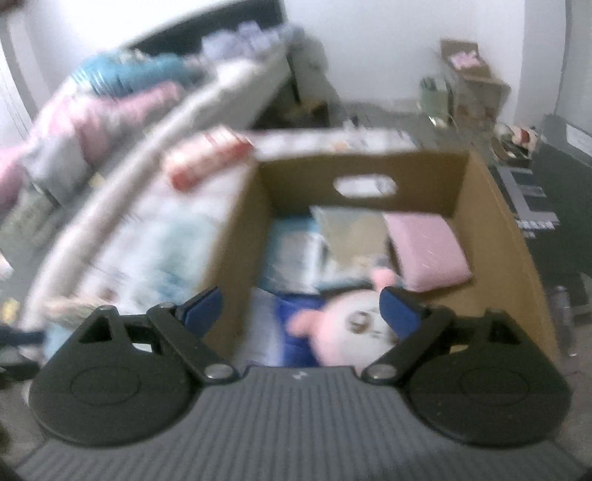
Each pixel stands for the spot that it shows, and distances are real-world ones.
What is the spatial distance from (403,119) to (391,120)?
7.6 cm

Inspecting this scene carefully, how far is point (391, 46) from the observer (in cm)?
143.7

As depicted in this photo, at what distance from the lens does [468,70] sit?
111.6 cm

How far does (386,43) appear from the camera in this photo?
1437mm

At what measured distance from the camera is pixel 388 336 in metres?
0.203

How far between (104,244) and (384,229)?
0.525 meters

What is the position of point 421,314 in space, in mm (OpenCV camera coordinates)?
(40, 29, 85)

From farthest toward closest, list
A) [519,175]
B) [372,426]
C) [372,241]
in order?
[519,175]
[372,241]
[372,426]

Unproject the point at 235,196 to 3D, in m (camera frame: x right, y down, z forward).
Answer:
(-0.073, -0.035, 0.298)

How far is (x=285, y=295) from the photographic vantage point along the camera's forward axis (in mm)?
289

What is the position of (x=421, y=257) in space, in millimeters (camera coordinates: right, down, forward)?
(134, 33, 289)

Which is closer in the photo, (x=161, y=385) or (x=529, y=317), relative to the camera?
(x=161, y=385)

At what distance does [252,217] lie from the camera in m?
0.324

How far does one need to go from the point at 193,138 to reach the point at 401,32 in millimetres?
1495

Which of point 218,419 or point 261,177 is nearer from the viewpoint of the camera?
point 218,419

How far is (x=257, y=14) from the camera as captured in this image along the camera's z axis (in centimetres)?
139.3

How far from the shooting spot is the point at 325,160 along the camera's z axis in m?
0.332

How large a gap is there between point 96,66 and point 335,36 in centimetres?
145.9

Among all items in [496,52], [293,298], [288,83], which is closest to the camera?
[293,298]

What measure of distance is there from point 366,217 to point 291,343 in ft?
0.620

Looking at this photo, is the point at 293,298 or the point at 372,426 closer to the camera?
the point at 372,426

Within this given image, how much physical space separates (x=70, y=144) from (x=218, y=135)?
0.495 metres

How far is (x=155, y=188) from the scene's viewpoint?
568mm
